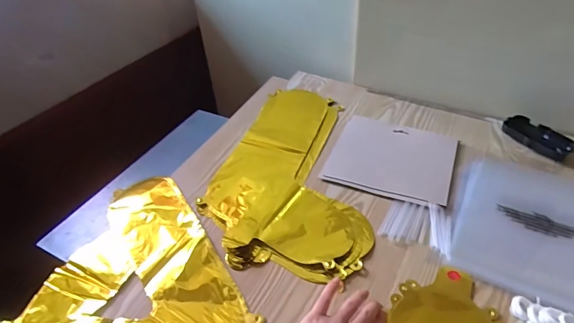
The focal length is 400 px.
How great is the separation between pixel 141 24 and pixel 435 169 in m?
1.056

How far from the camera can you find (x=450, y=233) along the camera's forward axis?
56.2 cm

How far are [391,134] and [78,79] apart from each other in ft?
2.895

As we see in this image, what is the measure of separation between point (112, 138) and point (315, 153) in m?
0.659

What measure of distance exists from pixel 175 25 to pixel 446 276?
1.253 meters

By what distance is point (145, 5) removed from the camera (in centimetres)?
126.8

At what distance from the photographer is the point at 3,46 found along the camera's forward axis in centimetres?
83.0

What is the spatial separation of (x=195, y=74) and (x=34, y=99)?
1.408 feet

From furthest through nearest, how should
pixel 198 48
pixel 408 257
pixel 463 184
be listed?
pixel 198 48
pixel 463 184
pixel 408 257

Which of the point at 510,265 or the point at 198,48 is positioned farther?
the point at 198,48

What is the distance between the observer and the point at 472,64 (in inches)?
29.82

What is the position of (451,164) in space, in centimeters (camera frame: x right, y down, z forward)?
(27.2, 0.5, 66.2)

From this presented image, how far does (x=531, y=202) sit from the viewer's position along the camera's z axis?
59.5 cm

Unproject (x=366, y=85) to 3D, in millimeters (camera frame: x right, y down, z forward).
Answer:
(172, -166, 866)

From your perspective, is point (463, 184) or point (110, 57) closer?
point (463, 184)

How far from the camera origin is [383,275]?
0.521 metres

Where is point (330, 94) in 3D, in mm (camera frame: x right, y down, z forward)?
(94, -144, 860)

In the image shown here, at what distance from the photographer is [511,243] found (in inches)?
21.49

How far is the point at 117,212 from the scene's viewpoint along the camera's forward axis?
64.2 centimetres

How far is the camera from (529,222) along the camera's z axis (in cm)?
56.8

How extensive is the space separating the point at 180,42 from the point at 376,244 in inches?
35.31

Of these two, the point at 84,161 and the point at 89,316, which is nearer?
the point at 89,316

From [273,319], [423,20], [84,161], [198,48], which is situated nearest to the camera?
[273,319]
